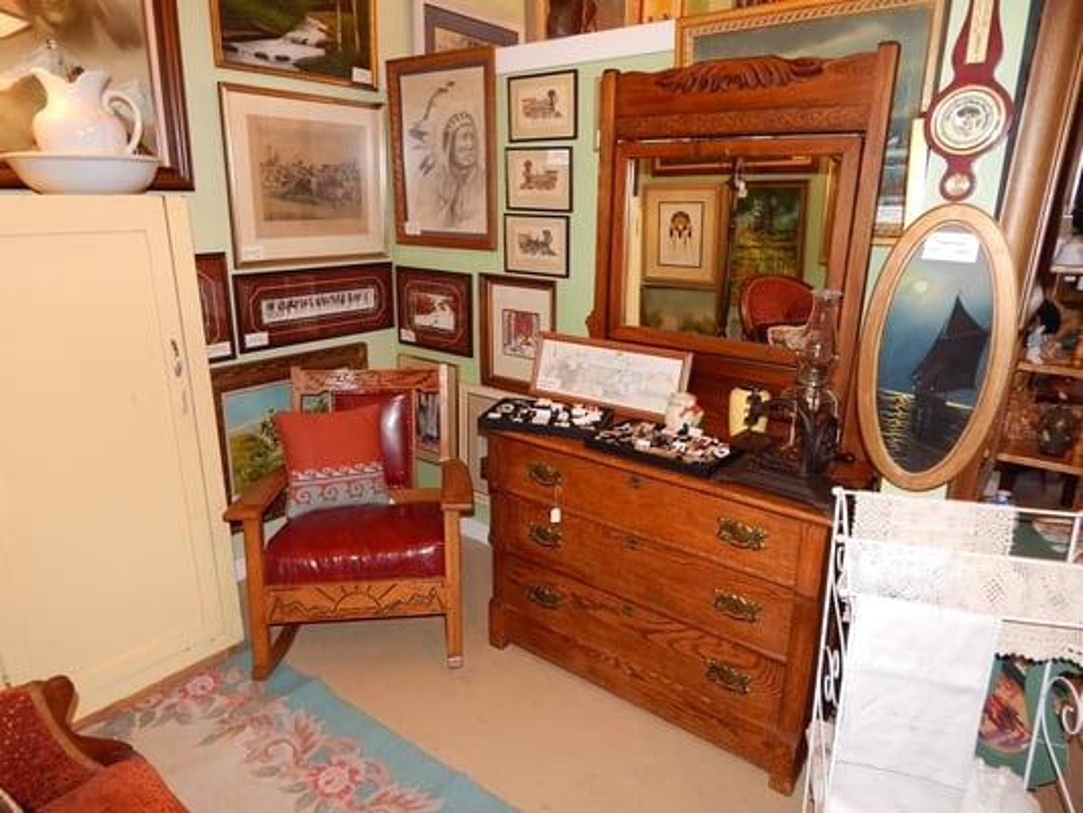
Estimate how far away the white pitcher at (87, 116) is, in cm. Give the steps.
Endpoints: (32, 121), (142, 121)
Actual size ≈ 33.7 cm
Size in the image = 142 - 32 = 110 px
Focal length ≈ 700 px
Depth = focal length × actual size / size in the image = 700 × 33.7 / 110 = 214.5 cm
